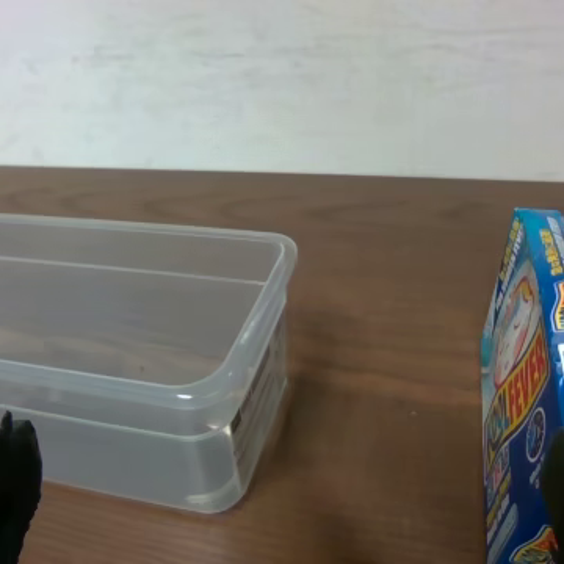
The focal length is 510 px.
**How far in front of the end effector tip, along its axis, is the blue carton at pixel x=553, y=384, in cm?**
approx. 7.4 centimeters

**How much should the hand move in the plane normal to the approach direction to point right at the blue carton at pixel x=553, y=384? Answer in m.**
right 0.092 meters, down 0.036 meters

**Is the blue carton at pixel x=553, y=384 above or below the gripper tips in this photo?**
above

